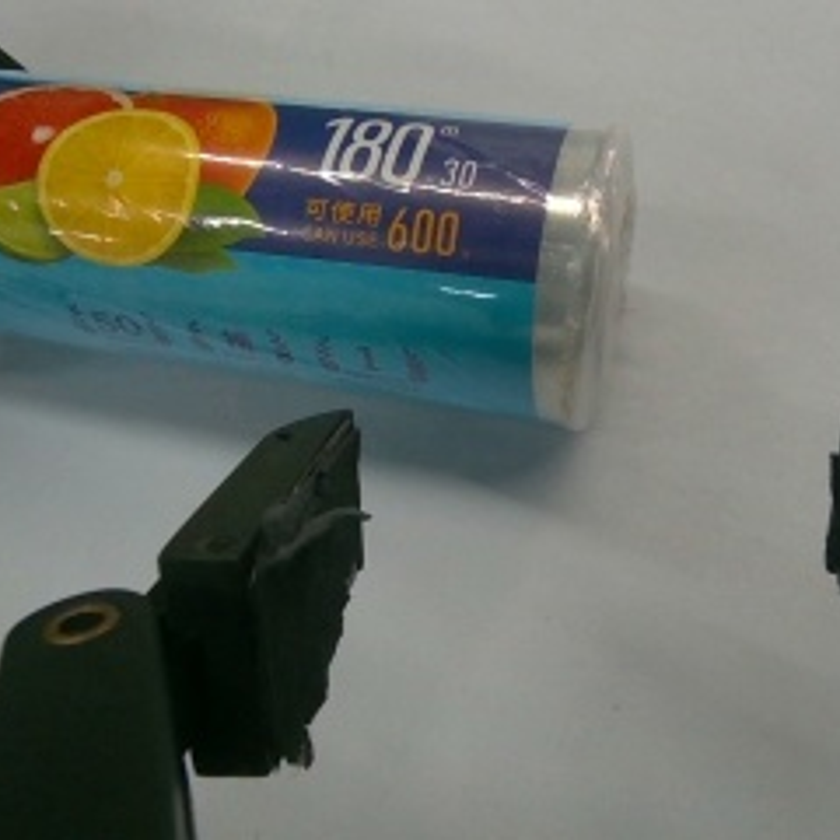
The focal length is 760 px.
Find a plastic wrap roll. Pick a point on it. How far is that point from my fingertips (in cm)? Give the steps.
Where the fingertips would meet: at (590, 463), depth ≈ 11.2 cm
Plastic wrap roll: at (379, 250), depth ≈ 13.1 cm
Ahead = object depth - fingertip depth = 13.1 - 11.2 = 1.9 cm
Right of the fingertips ≈ -3.5 cm
Down from the fingertips ≈ -3.6 cm
Straight-line distance = √(ahead² + right² + down²) = √(1.9² + (-3.5)² + (-3.6)²) = 5.4 cm
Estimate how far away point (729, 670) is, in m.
0.15
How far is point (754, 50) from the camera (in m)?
0.22
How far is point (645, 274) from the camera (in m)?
0.19
